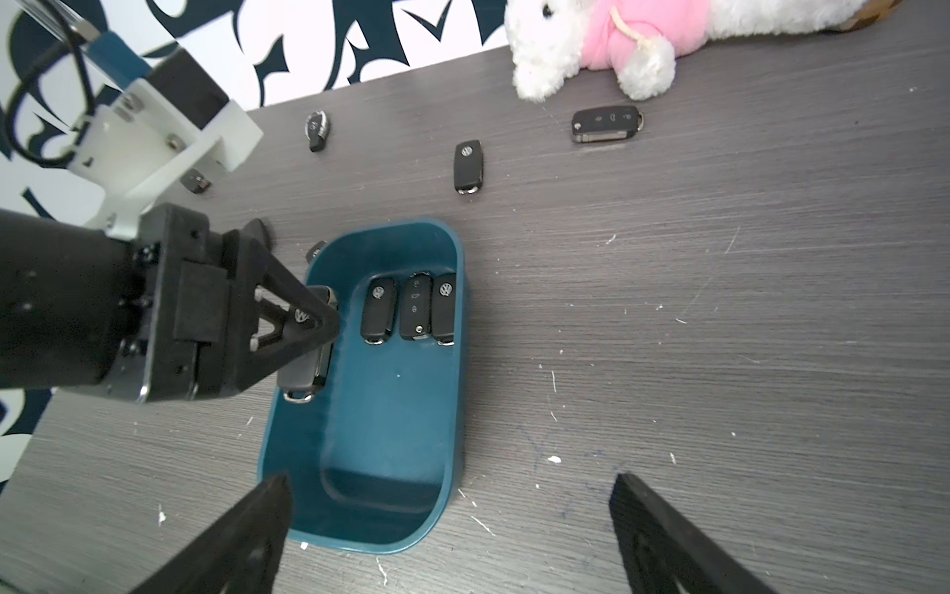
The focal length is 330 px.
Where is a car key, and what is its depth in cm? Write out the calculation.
Position in the image: (417, 289)
Edges: (414, 339), (416, 274)
Apparent size = sqrt((416 - 414)**2 + (339 - 274)**2) = 65 px
True size ~ 6.4 cm
Distance = focal length * true size / apparent size = 330 * 6.4 / 65 = 32.5 cm
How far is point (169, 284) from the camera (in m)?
0.117
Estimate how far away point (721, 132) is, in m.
0.318
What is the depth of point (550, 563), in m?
0.238
